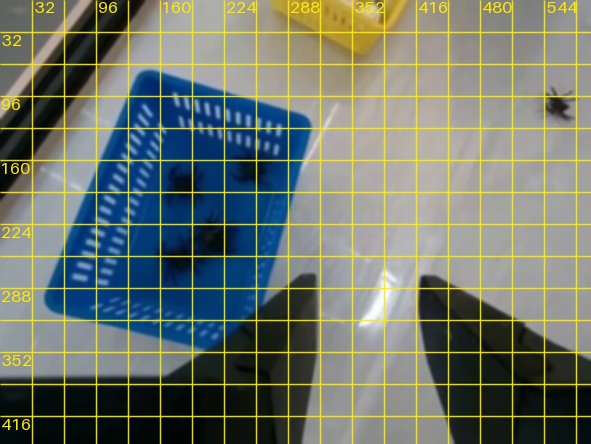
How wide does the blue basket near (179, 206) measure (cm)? 11.4 centimeters
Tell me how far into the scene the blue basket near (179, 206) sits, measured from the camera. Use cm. 29.2 centimeters
